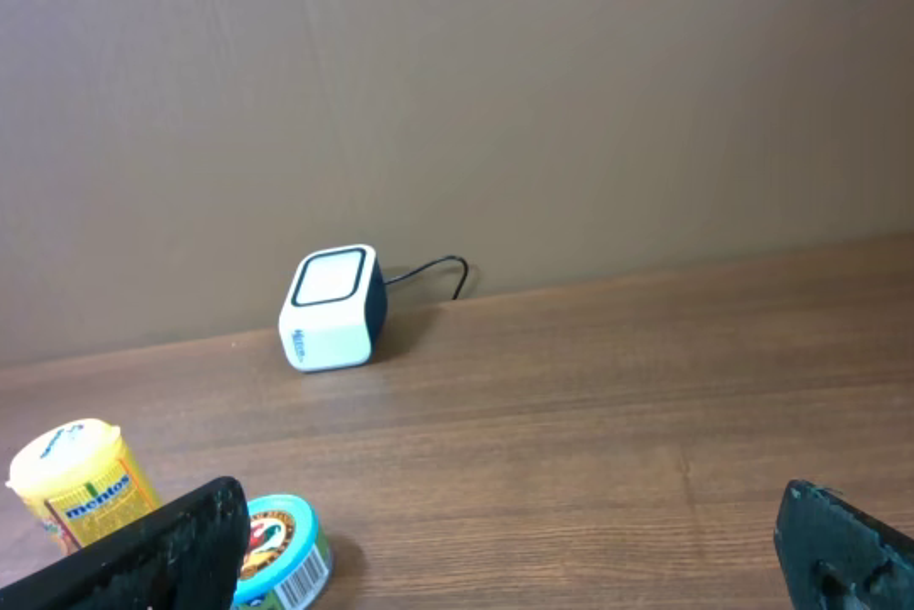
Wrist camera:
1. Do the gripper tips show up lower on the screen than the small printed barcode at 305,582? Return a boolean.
False.
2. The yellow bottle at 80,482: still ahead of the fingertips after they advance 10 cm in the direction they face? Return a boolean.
True
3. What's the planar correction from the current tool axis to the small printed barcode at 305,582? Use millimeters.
114 mm left, 190 mm down.
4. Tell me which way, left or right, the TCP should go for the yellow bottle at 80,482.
Left.
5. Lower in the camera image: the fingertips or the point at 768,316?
The fingertips.
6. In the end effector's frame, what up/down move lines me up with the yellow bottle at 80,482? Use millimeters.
156 mm down.
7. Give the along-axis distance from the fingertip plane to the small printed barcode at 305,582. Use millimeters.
135 mm.
